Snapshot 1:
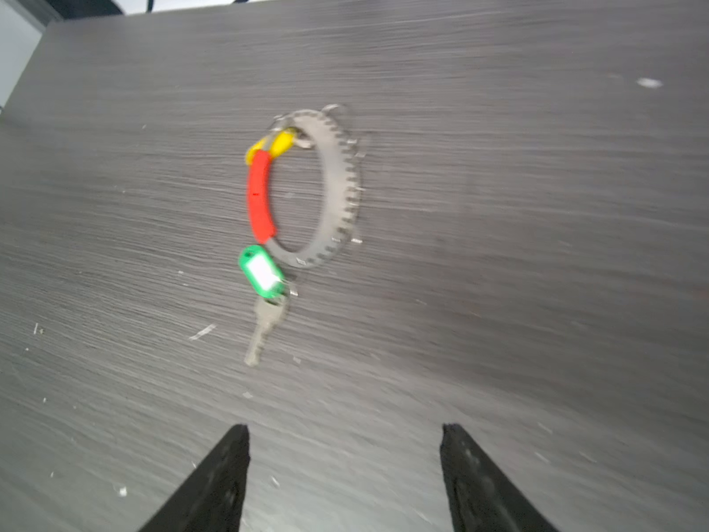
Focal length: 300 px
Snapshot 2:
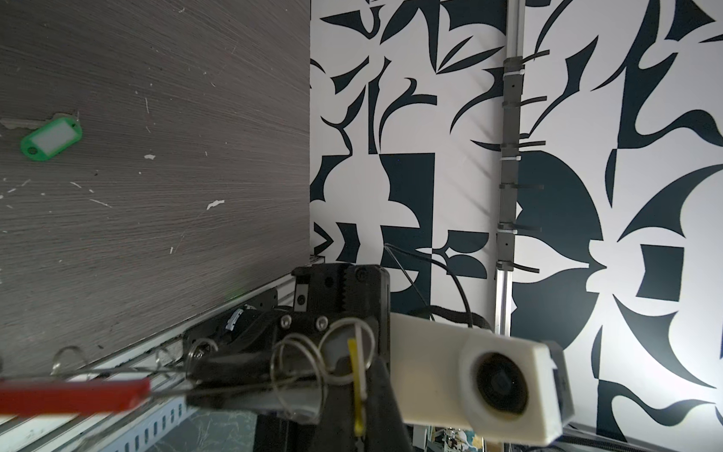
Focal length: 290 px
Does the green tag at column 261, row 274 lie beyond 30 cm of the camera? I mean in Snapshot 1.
no
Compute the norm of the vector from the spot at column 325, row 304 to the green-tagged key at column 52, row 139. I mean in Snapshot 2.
Best guess: 30.4 cm.
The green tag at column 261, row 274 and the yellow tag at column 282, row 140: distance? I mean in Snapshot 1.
~11.6 cm
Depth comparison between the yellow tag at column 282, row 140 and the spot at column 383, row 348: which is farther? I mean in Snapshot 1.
The yellow tag at column 282, row 140 lies farther out.
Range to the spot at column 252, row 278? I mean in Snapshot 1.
The spot at column 252, row 278 sits about 22.8 cm away.
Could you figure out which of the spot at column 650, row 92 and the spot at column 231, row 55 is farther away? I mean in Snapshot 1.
The more distant is the spot at column 231, row 55.
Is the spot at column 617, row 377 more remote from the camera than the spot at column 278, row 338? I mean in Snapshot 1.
no
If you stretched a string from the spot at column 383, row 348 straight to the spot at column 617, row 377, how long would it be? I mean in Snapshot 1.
roughly 12.8 cm
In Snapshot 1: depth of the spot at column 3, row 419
Roughly 25.2 cm from the viewpoint.
